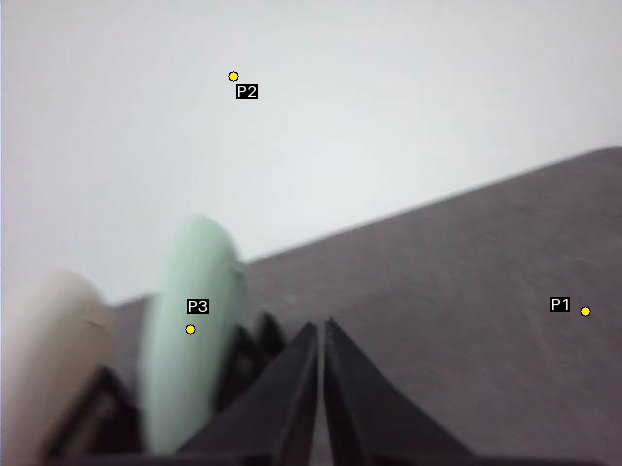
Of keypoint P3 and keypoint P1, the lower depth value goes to keypoint P3.
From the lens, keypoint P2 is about 65.6 centimetres away.
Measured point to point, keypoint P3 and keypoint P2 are 48.3 centimetres apart.
